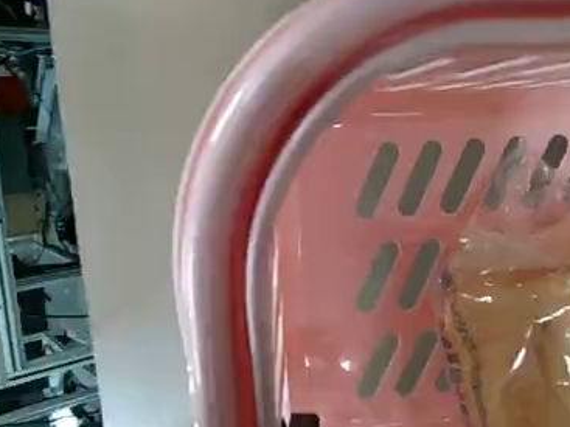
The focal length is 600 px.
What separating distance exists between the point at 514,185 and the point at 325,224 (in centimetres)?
7.6

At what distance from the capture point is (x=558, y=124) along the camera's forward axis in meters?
0.22

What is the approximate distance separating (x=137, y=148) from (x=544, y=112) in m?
0.75

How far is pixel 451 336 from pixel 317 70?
0.20 metres

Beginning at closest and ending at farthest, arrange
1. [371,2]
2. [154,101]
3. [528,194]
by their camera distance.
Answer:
1. [371,2]
2. [528,194]
3. [154,101]

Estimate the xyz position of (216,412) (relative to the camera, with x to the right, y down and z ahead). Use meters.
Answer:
(-0.011, 0.031, 0.093)

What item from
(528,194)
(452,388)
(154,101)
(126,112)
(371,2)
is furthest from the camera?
(126,112)

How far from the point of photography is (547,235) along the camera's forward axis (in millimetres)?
241

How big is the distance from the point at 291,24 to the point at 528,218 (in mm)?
186

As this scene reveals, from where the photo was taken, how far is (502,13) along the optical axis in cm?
7.8

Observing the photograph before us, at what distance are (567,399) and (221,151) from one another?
8.52 inches

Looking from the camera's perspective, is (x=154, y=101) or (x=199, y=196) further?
(x=154, y=101)

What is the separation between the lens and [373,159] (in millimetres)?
227

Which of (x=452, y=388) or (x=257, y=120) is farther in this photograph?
(x=452, y=388)

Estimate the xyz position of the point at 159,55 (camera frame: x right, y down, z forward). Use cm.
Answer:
(-16.4, -20.8, 80.5)

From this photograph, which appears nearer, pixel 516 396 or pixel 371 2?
pixel 371 2

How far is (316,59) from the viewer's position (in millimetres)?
81

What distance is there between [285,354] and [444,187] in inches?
3.64

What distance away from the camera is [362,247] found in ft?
0.78

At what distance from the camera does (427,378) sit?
0.26m

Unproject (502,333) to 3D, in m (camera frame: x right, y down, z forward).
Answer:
(0.091, 0.050, 0.246)

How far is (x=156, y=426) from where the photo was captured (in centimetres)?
98.9

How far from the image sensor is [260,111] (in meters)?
0.08
